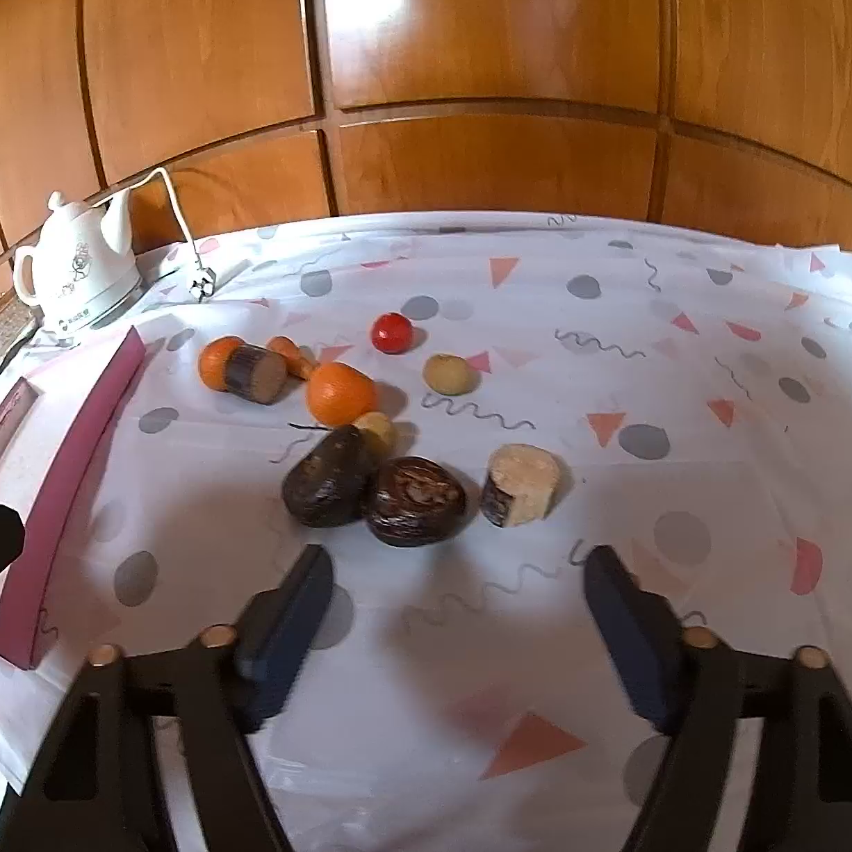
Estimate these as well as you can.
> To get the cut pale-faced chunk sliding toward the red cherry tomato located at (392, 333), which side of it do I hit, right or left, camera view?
right
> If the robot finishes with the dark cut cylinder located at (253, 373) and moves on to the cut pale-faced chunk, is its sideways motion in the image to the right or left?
right
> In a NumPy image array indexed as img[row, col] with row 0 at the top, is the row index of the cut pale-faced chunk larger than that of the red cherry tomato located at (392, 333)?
yes
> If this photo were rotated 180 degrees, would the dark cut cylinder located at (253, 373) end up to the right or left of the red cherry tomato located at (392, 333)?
right
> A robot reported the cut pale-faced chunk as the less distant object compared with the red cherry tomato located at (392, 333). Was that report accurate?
yes
